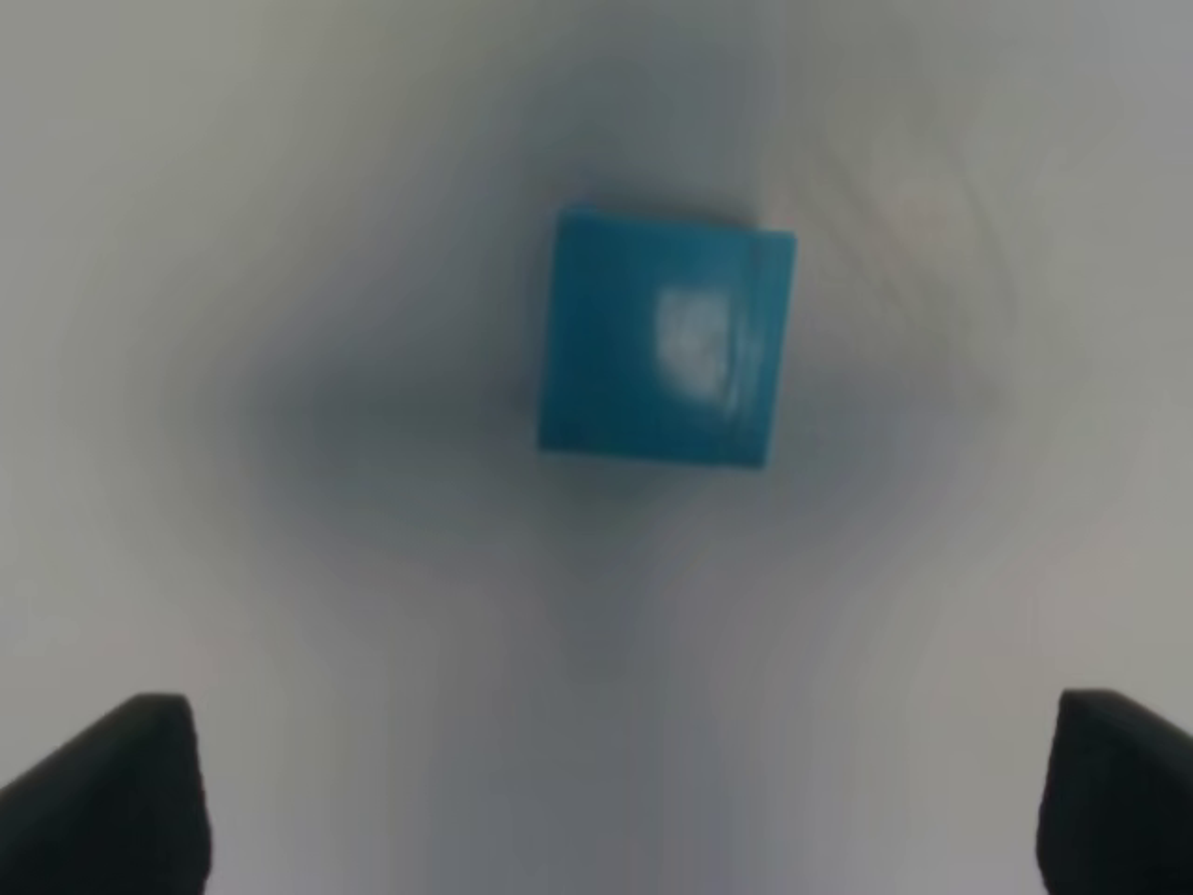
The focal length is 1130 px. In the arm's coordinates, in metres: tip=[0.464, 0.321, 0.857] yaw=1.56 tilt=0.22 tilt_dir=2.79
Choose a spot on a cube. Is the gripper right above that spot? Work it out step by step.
Cube: pixel (666, 338)
Where the gripper would land: (579, 490)
Gap right in the picture ≈ 0.013 m
Gap up in the picture ≈ 0.035 m
Picture right, in the arm's axes = (cos(yaw), sin(yaw)) = (cos(1.56), sin(1.56)) = (0.011, 1.000)
Picture up, in the arm's axes = (-sin(yaw), cos(yaw)) = (-1.000, 0.011)
Move = gap right × picture right + gap up × picture up = 0.013 × (0.011, 1.000) + 0.035 × (-1.000, 0.011) = (-0.035, 0.013) m
Goal = tip + move = (0.464, 0.321) + (-0.035, 0.013) = (0.429, 0.334) m
Length of the move = √((-0.035)² + 0.013²) = 0.037 m
Lined up (within 0.02 m)? 0.037 ≥ 0.02, so no
